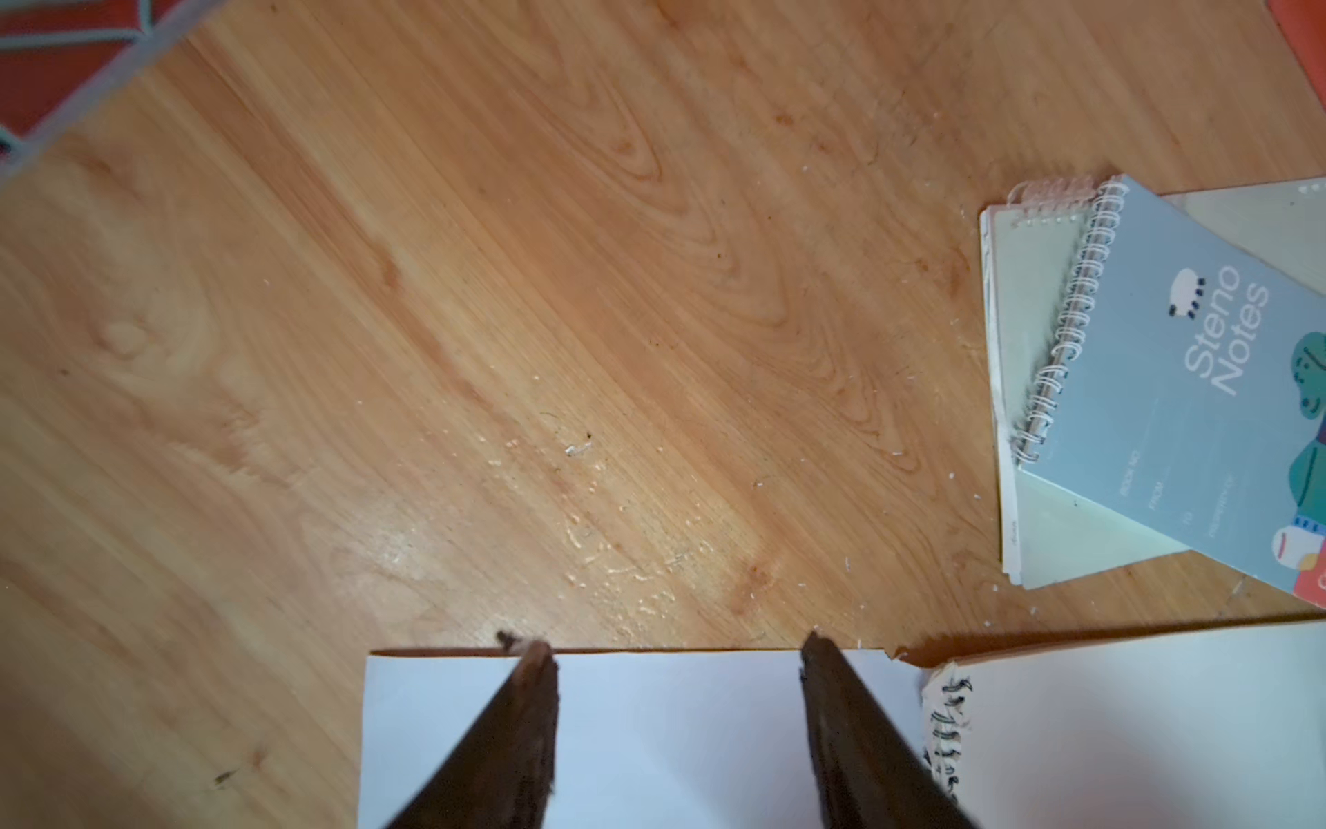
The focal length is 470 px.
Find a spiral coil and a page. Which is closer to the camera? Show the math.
Spiral coil: pixel (1102, 222), depth ≈ 24.5 cm
Page: pixel (684, 744), depth ≈ 22.2 cm
Comparison: 22.2 < 24.5
Answer: page
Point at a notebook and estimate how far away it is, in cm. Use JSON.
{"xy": [1065, 539], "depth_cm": 24.9}
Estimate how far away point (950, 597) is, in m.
0.243
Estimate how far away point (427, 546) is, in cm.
20.2
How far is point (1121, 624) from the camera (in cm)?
26.2
